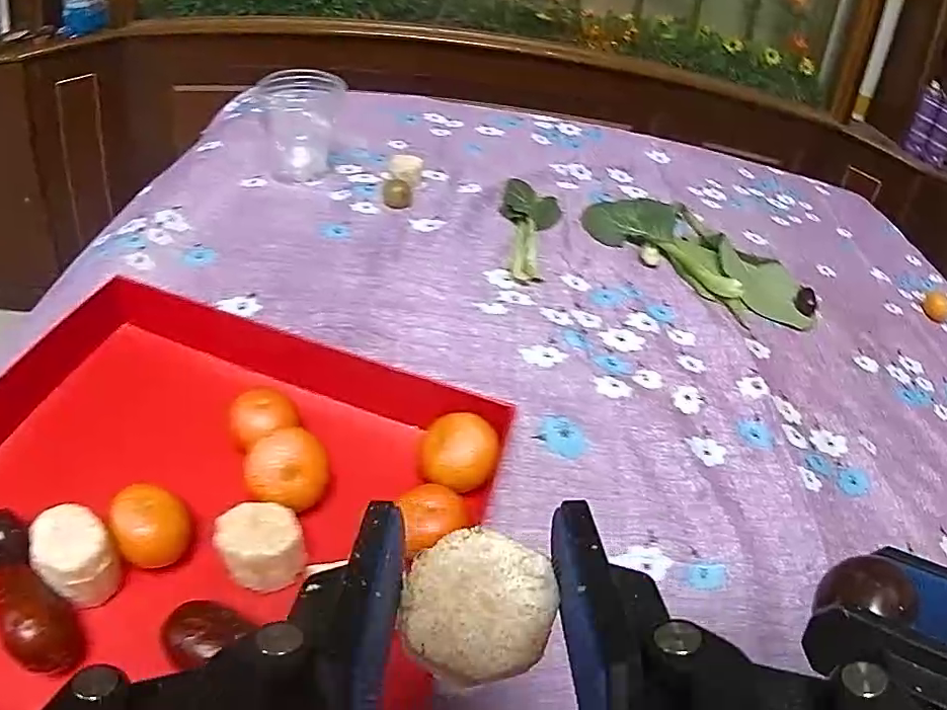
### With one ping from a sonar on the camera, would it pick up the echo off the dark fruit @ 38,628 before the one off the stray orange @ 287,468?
yes

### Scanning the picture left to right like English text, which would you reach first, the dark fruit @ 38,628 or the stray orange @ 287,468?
the dark fruit

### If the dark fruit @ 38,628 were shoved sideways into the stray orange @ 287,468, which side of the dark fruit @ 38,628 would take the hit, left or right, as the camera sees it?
right

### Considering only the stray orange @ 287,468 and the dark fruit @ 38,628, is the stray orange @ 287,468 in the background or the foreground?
the background

